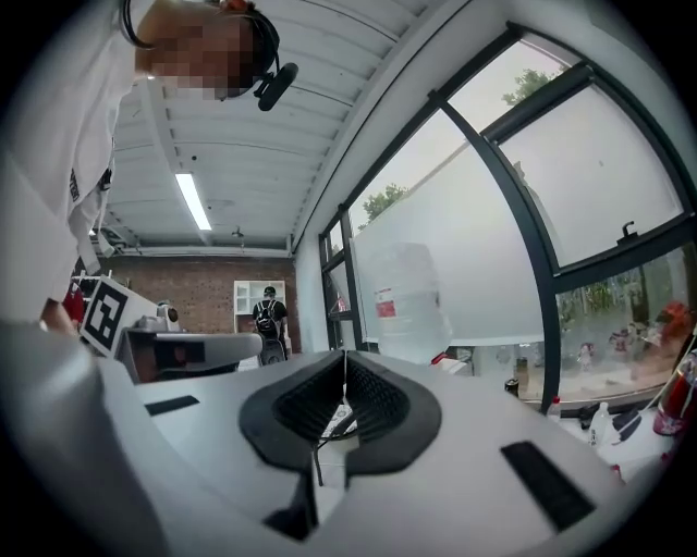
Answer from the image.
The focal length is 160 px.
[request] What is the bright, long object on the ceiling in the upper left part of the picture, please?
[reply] A ceiling light
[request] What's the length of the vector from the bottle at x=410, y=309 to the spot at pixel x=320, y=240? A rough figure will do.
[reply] 2.7 m.
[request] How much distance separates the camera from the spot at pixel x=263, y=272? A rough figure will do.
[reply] 3.4 m.
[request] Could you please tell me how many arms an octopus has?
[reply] An octopus has eight arms.
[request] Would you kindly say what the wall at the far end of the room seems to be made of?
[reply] It seems to be made of brick.
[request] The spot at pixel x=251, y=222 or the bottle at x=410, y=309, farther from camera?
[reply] The spot at pixel x=251, y=222.
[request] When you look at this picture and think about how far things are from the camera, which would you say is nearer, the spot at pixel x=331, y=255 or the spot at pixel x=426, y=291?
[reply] The spot at pixel x=426, y=291.
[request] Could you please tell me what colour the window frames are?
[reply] Black or dark grey
